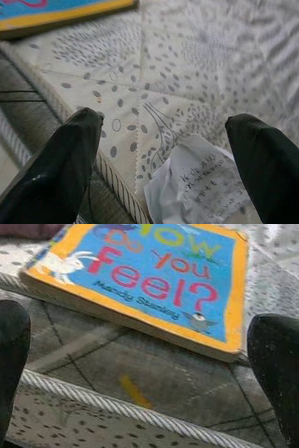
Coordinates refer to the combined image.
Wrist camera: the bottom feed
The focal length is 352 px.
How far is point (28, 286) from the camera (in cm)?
26.0
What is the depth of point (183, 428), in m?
0.270
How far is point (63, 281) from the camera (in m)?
0.256
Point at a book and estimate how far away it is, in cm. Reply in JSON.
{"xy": [155, 264], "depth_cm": 30.0}
